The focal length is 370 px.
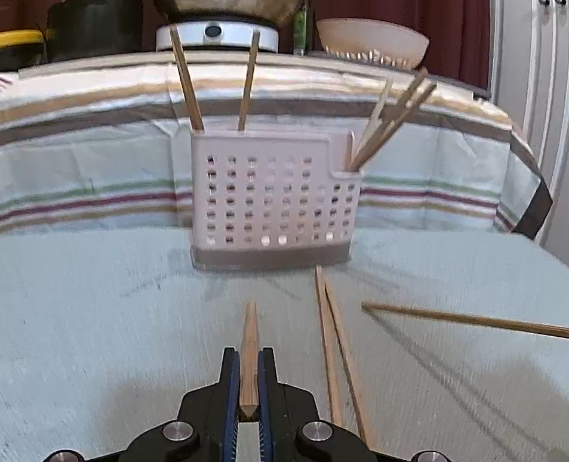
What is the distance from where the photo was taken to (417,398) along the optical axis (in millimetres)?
240

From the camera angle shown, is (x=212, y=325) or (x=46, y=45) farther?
(x=46, y=45)

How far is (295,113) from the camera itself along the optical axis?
21.84 inches

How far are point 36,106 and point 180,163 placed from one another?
0.861 feet

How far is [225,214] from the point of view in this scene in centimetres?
37.5

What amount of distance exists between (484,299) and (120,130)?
1.805 ft

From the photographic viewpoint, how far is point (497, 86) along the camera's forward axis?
105.3 cm

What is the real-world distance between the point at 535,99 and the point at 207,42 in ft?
3.12

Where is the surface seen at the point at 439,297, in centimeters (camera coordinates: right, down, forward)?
(17.1, 6.9, 37.6)

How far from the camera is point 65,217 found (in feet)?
1.78

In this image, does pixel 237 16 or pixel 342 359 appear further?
pixel 237 16

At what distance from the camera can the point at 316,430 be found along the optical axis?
74mm

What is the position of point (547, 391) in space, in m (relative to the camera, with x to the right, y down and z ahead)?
(0.238, 0.131, 0.241)

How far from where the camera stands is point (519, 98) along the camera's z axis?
95.4 cm

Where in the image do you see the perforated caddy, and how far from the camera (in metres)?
[269,200], 0.381 metres

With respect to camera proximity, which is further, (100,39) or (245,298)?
(100,39)

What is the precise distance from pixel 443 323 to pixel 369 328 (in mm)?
82

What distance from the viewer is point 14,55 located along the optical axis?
1.837 ft
